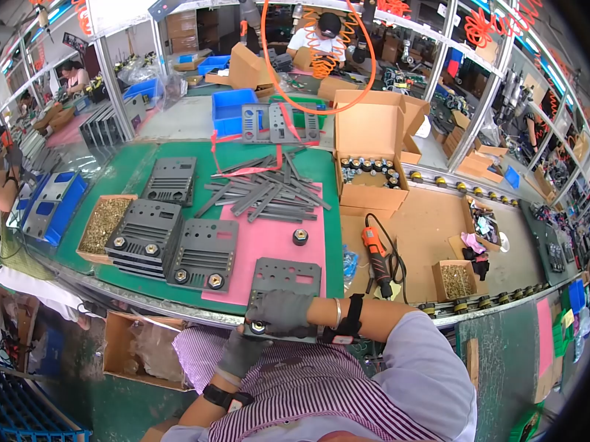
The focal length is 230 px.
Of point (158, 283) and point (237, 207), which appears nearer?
point (158, 283)

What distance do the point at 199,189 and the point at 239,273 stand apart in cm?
31.1

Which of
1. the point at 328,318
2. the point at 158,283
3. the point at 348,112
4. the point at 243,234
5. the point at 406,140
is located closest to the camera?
the point at 328,318

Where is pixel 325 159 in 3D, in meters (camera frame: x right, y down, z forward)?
(0.112, -0.221, 0.797)

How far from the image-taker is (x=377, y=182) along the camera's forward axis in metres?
0.69

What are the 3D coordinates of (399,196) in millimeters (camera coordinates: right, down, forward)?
(330, -76, 660)

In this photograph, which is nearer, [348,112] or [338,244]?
[338,244]

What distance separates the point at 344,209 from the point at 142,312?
0.80 meters

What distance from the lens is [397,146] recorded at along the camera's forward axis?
0.68 meters

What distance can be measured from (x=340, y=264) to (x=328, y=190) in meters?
0.25

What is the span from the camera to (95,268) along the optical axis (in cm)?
44.7

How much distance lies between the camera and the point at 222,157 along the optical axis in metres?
0.73

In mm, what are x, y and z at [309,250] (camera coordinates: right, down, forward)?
(37, 74, 560)

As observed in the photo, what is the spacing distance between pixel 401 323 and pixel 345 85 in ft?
3.65

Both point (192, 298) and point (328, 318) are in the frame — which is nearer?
point (328, 318)

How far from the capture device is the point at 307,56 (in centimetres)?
128.9

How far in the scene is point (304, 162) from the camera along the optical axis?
2.489 ft

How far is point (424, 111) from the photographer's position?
0.72m

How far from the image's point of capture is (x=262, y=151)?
2.508 feet

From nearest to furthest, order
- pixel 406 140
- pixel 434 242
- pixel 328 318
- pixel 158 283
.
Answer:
pixel 328 318 < pixel 158 283 < pixel 434 242 < pixel 406 140

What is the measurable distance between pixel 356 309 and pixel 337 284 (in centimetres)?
14.5

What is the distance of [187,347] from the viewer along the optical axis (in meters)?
0.49

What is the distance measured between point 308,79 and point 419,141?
759mm
